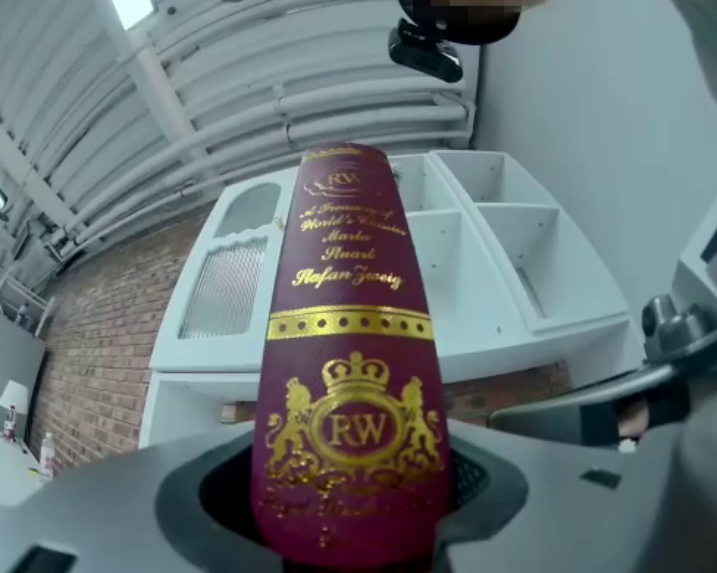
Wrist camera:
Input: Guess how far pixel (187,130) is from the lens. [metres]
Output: 1.11
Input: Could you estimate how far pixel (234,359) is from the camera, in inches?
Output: 12
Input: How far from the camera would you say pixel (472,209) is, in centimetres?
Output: 47
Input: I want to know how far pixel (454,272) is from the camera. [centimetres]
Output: 56
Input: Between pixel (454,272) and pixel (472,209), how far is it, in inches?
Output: 7
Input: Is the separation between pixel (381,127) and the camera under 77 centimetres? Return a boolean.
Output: False
